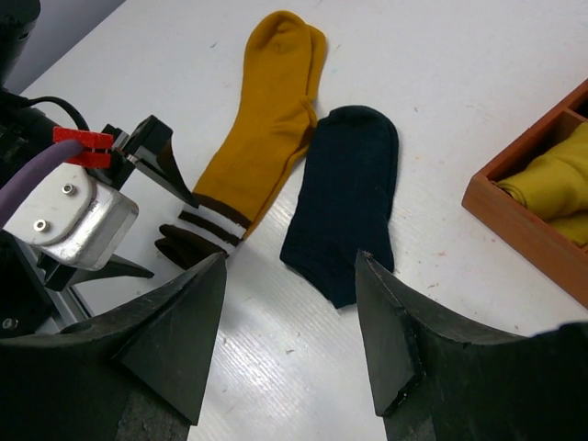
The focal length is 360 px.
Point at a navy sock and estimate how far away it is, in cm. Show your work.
Pixel: (342, 216)
Edge pixels: (327, 297), (376, 111)
Apparent span = sqrt((376 - 327)^2 + (297 - 111)^2) = 192 px
Actual span: about 17.6 cm
Distance from the camera = focal length * actual span / apparent span = 360 * 17.6 / 192 = 33.0 cm
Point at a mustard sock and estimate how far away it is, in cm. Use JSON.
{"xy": [549, 187], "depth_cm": 24.1}
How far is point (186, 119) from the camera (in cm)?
42.2
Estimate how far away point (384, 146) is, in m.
0.325
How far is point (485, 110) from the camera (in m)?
0.333
